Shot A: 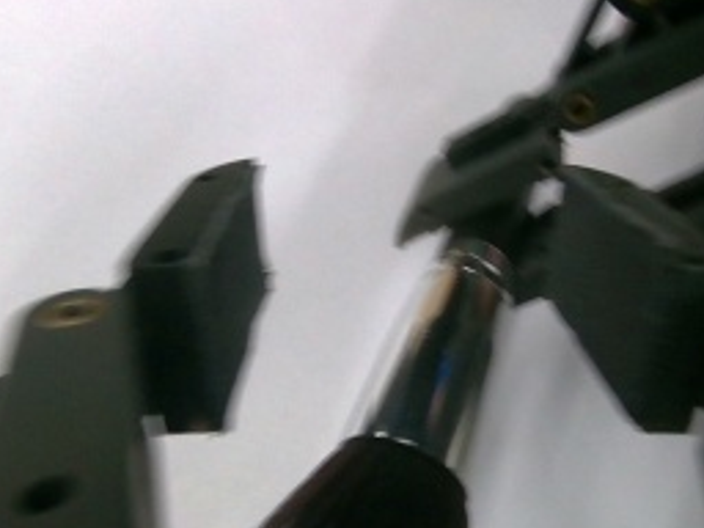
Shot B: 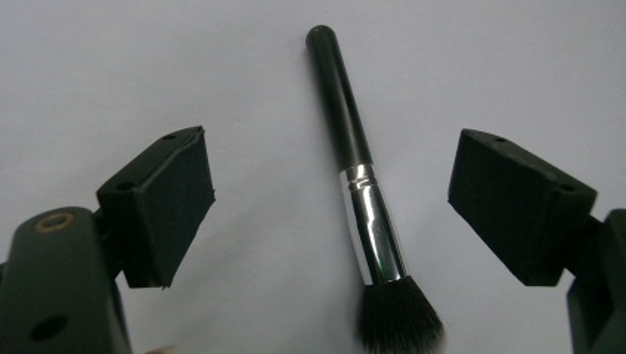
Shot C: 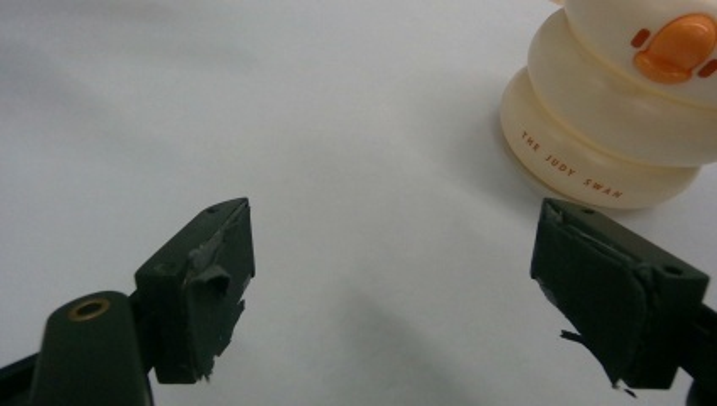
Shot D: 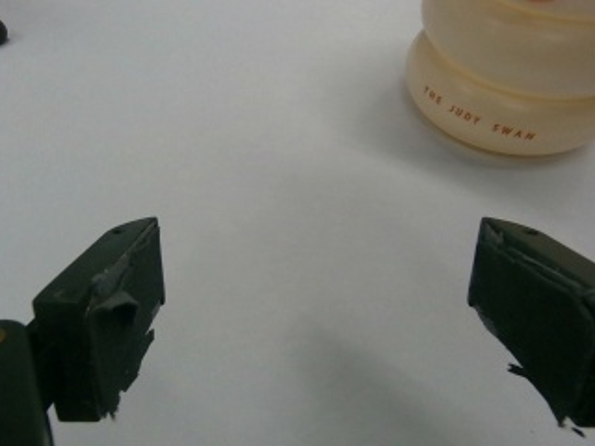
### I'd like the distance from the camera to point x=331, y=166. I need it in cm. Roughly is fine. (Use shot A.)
22 centimetres

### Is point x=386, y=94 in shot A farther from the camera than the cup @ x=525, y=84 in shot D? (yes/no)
Yes

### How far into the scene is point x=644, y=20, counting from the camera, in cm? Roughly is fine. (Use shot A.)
10 centimetres

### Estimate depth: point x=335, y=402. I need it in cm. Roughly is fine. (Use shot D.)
13 centimetres

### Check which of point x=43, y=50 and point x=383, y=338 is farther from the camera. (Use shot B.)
Point x=43, y=50

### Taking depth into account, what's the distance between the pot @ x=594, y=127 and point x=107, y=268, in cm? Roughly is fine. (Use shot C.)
21 centimetres

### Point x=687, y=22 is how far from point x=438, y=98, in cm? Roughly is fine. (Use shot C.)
12 centimetres

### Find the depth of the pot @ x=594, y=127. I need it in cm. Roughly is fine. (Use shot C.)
16 centimetres

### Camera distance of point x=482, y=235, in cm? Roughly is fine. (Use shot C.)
17 centimetres

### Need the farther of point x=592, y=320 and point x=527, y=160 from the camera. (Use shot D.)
Point x=527, y=160

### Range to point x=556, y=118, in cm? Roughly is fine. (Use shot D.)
17 centimetres

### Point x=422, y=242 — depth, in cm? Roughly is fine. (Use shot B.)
16 centimetres

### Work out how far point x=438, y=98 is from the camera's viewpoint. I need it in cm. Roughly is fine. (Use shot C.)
23 centimetres

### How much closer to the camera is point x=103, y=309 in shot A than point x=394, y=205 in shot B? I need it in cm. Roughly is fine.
8 centimetres

